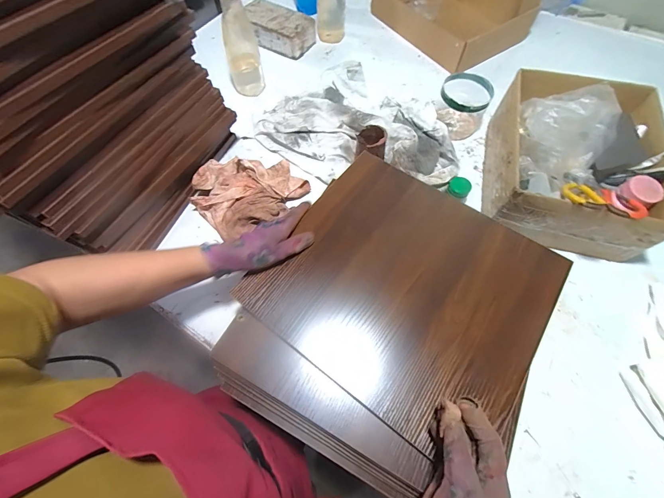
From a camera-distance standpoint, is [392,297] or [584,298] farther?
[584,298]

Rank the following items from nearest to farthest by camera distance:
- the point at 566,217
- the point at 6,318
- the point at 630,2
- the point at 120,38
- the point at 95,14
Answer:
the point at 6,318 < the point at 95,14 < the point at 120,38 < the point at 566,217 < the point at 630,2

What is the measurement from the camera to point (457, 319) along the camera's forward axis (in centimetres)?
40.8

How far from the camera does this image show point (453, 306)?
0.417 meters

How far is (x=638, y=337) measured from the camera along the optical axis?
48.4cm

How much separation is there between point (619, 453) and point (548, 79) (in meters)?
0.642

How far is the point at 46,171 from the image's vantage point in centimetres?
38.4

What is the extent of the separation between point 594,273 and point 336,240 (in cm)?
47.0

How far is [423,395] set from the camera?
1.207ft

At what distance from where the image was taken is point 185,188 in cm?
60.2

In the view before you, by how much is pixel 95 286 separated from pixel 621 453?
0.712 metres

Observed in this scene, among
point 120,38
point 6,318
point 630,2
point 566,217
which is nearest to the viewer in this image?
point 6,318

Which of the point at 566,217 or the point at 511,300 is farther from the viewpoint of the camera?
the point at 566,217

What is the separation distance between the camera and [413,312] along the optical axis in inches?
16.36

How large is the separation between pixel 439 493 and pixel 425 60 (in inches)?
37.13

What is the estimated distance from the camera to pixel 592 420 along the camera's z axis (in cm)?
43.5

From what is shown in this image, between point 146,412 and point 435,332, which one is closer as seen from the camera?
point 146,412

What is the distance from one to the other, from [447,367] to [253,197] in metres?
0.418

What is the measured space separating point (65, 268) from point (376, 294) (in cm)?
36.7

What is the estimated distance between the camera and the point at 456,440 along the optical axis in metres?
0.292

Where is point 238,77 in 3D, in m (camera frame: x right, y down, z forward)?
(-0.237, -0.438, 0.773)

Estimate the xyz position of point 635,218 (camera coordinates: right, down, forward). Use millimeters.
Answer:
(432, -44, 432)

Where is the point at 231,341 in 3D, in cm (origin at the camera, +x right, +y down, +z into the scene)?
(-13.7, 12.7, 41.4)
